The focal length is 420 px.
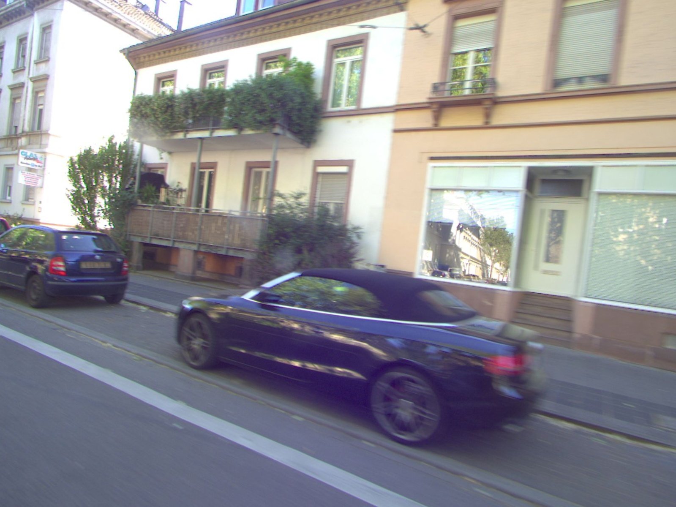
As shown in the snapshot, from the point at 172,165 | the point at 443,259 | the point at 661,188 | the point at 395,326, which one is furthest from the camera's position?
the point at 172,165

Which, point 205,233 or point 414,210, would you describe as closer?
point 414,210

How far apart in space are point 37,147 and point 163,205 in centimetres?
1179

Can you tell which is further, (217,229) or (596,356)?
(217,229)

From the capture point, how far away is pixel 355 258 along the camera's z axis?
36.1ft

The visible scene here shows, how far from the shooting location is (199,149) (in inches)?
496

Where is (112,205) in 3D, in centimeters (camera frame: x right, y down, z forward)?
(-750, -154, 1381)

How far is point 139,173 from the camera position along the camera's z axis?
14183 millimetres

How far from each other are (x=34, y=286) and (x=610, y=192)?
36.1 ft

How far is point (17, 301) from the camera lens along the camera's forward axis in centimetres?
794

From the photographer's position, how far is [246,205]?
43.9 ft

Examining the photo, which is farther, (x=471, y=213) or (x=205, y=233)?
(x=205, y=233)

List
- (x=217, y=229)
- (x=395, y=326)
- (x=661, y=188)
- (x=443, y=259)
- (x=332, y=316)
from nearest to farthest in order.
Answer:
(x=395, y=326) → (x=332, y=316) → (x=661, y=188) → (x=443, y=259) → (x=217, y=229)

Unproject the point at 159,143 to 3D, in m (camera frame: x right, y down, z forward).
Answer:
(-5.99, -3.54, 13.96)

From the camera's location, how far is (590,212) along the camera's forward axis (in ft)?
30.4

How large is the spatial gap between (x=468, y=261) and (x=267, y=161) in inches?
264

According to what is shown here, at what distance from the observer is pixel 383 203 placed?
10851 mm

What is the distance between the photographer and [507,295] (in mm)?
9083

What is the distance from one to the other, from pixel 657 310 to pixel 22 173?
2426cm

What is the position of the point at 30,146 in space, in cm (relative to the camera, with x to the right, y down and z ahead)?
(-1563, -523, 2112)

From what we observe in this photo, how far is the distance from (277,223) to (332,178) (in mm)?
2269

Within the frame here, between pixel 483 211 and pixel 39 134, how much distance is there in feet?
70.9

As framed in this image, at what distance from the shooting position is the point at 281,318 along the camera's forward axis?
4.40 m
